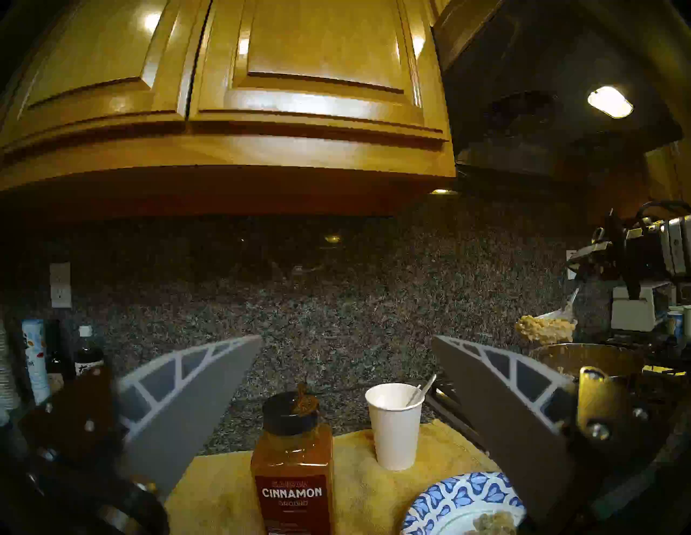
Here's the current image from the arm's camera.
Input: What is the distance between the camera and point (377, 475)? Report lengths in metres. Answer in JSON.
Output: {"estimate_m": 0.340}
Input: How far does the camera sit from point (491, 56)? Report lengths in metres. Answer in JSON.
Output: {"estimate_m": 0.391}
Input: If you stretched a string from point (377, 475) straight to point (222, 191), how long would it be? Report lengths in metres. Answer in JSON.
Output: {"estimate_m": 0.532}
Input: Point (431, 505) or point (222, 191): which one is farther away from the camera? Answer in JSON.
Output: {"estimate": "point (222, 191)"}
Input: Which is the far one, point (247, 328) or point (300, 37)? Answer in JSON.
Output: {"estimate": "point (247, 328)"}
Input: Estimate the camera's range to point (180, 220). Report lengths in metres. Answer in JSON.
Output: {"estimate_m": 0.590}
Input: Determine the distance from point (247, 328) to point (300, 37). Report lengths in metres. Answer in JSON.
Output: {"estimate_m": 0.597}
